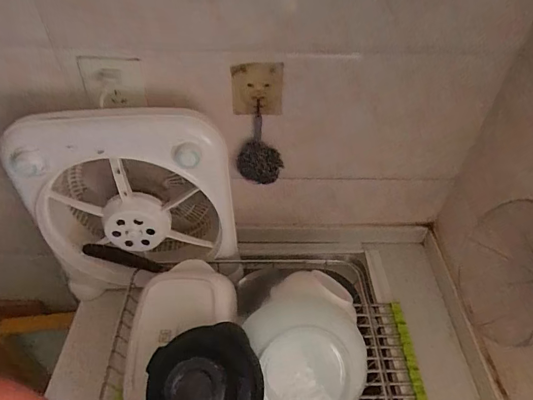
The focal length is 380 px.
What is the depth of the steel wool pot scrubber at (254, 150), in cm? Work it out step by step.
Opposite edges: (256, 98), (282, 168)
Physical span: about 12.9 cm
Apparent span = sqrt((282 - 256)^2 + (168 - 98)^2) = 75 px
Depth = focal length * physical span / apparent span = 380 * 12.9 / 75 = 65.4 cm
